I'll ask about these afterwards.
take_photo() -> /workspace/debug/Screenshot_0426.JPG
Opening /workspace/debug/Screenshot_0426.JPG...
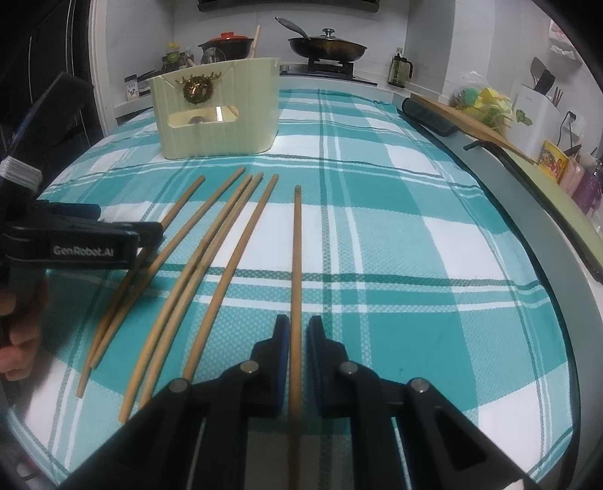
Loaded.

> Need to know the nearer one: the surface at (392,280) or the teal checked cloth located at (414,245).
surface at (392,280)
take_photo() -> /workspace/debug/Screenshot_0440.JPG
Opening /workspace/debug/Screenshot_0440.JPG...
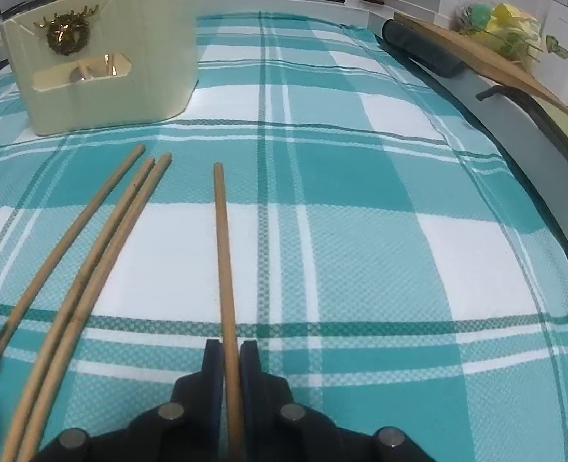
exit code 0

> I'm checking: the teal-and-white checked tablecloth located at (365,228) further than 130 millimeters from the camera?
Yes
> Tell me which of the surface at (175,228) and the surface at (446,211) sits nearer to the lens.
surface at (175,228)
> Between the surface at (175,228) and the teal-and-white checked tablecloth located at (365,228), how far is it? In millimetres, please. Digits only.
106
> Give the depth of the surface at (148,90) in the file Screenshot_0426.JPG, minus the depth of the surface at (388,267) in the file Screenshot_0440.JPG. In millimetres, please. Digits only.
441
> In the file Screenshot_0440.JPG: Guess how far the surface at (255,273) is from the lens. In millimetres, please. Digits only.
150
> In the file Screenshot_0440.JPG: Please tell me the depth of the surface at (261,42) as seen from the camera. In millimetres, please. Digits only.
435
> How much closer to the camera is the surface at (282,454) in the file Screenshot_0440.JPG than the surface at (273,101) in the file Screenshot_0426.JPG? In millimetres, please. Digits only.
188
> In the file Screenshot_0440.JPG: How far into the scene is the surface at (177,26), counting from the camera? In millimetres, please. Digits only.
206
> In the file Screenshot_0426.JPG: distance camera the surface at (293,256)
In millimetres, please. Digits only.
160
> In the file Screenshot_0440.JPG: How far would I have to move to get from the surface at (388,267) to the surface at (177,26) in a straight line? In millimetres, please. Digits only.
230
